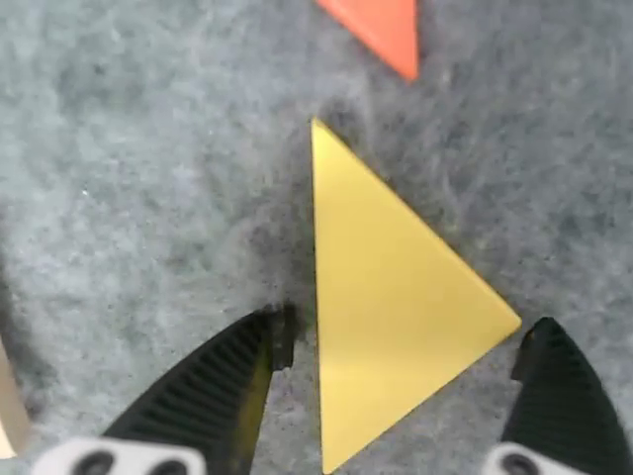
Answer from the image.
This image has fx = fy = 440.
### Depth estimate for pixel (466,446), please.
I'd estimate 132mm.

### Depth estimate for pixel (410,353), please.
I'd estimate 112mm.

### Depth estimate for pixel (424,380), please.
I'd estimate 113mm.

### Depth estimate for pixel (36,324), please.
I'd estimate 120mm.

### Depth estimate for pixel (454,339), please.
I'd estimate 110mm.

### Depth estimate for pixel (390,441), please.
I'd estimate 132mm.

